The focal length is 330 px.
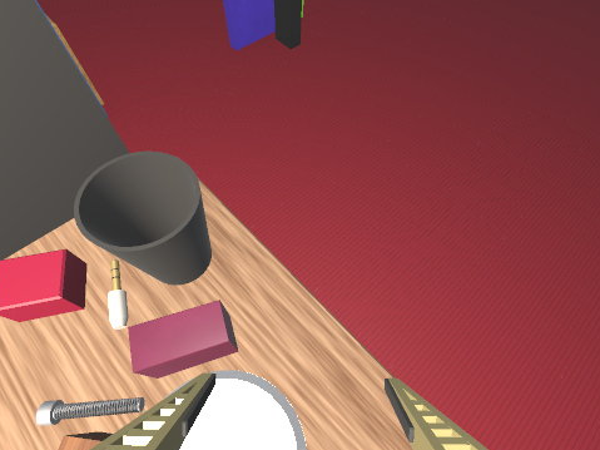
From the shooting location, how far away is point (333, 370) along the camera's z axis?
0.815 feet

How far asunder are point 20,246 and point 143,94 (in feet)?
4.030

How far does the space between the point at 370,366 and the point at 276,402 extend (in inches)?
5.23

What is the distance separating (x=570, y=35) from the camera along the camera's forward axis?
2087 mm

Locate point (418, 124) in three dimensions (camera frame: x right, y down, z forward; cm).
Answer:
(59.9, -49.1, 165.4)

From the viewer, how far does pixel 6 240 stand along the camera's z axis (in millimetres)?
665

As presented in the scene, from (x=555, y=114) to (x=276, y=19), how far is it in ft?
5.135

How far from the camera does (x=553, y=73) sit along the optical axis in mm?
1894

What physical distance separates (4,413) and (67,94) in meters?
0.523

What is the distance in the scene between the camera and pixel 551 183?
149.0 centimetres

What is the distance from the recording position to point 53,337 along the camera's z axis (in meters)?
0.257

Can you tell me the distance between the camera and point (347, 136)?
160.1cm

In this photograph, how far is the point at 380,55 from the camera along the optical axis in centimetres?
191.8

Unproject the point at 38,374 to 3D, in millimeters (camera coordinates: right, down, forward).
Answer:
(-194, 112, 244)

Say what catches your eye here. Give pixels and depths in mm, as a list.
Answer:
- block (182, 340): 215 mm
- bolt (85, 409): 222 mm
- plug (117, 300): 261 mm
- cup (145, 214): 273 mm
